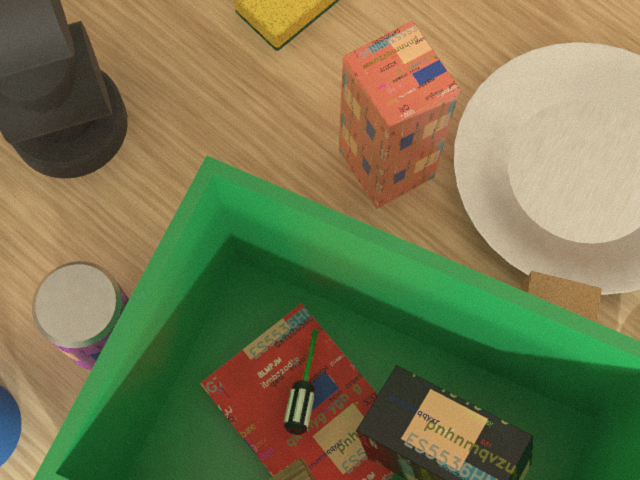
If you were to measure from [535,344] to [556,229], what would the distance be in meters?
0.210

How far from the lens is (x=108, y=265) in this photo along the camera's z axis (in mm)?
934

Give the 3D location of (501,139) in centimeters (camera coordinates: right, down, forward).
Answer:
(17.8, -9.9, 96.7)

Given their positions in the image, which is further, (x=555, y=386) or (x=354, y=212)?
(x=354, y=212)

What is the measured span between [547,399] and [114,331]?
1.351 ft

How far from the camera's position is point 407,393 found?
792 mm

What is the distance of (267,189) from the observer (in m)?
0.723

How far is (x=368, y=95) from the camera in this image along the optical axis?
781mm

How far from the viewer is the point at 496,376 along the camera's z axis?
0.898 metres

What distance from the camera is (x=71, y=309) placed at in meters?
0.808

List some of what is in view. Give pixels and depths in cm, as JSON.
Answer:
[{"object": "book", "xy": [266, 395], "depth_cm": 88.0}, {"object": "can", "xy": [78, 309], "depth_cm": 80.8}]

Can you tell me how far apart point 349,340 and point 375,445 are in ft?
0.462

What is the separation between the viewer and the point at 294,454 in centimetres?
86.4

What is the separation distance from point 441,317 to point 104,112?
352 millimetres

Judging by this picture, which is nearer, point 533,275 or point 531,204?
point 533,275

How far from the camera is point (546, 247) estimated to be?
0.930 meters

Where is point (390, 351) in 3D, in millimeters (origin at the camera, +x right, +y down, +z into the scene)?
(65, 102, 906)

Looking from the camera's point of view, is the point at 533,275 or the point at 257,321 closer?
the point at 533,275
